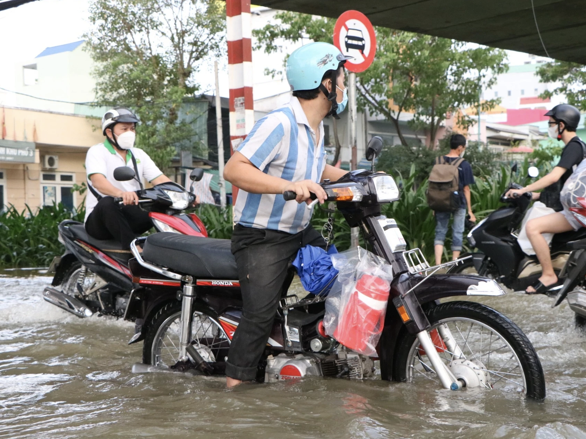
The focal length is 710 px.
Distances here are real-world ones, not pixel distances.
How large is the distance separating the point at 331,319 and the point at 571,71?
25689 millimetres

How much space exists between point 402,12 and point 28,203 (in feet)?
89.6

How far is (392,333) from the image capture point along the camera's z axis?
3.27 metres

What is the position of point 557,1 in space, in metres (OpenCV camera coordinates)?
(3.23, -2.67, 8.69)

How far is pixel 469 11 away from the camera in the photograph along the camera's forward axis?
8993 millimetres

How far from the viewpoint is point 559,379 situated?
149 inches

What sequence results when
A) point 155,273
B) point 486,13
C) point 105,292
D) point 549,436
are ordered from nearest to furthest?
point 549,436
point 155,273
point 105,292
point 486,13

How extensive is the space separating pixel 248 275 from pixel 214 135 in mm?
27957

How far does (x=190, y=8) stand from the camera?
27.5 meters

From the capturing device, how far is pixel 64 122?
3202 centimetres

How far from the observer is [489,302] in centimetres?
649

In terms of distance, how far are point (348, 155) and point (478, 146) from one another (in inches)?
231

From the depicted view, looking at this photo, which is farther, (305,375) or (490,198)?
(490,198)

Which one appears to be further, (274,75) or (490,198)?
(274,75)

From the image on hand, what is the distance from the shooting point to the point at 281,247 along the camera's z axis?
334 cm

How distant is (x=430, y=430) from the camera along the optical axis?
2730 mm

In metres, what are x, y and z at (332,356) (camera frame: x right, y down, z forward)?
(0.19, 0.66, 3.39)

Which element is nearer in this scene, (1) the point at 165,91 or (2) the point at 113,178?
(2) the point at 113,178

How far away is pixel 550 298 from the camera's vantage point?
616 centimetres

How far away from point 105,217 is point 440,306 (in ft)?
10.3

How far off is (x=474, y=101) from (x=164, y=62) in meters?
12.4

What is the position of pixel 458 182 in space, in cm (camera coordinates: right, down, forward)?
(196, -44, 842)

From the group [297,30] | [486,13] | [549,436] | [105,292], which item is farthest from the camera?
[297,30]
